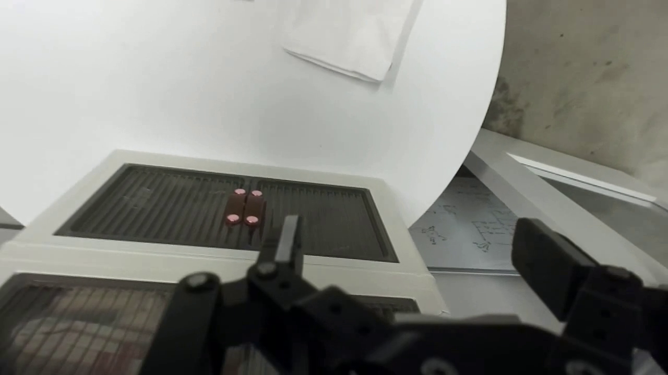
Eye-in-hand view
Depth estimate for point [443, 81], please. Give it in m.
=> 0.63m
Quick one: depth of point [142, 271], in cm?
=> 39cm
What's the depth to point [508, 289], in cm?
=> 96cm
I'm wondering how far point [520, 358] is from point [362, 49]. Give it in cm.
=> 55cm
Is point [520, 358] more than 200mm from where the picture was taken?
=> Nope
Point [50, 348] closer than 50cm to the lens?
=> Yep
